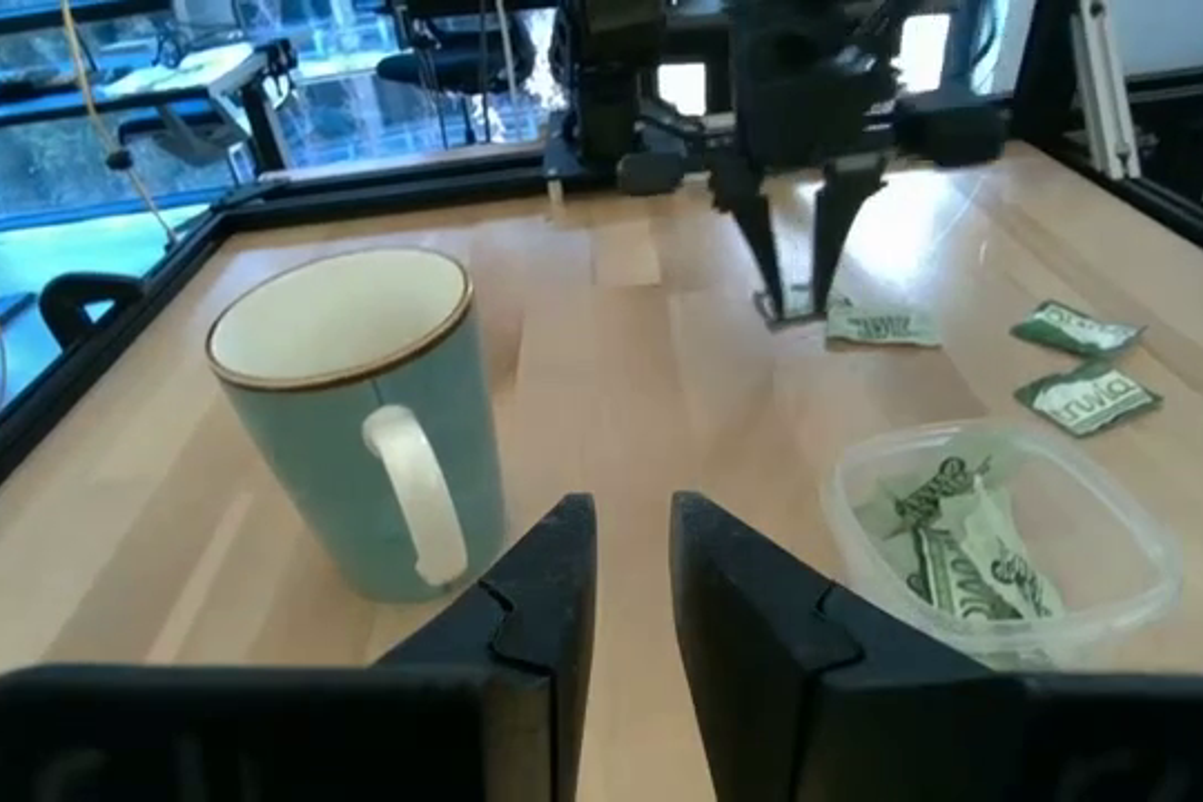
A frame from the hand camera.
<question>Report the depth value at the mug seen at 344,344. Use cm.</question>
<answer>I'd say 26.6 cm.</answer>
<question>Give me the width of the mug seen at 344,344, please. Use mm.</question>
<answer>Probably around 80 mm.</answer>
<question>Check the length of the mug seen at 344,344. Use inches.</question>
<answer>Best guess, 5.5 in.</answer>
